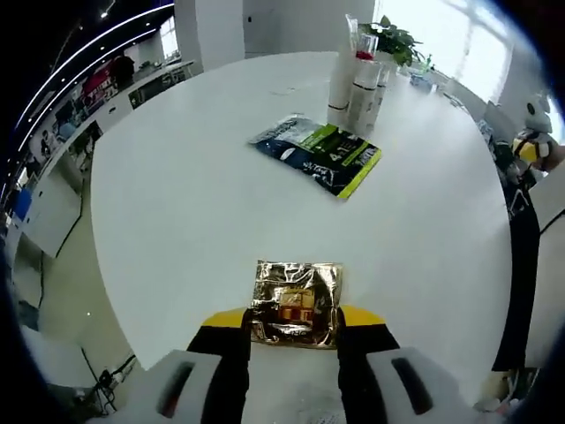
- range to pixel (410, 246): 163 mm.
- camera depth of the crinkled gold foil sachet at pixel (296, 301): 118 mm.
- depth to pixel (319, 241): 167 mm.
- closer: pixel (264, 268) or pixel (147, 240): Pixel (264, 268).
- sensor-to-pixel (167, 291) distance: 139 mm.
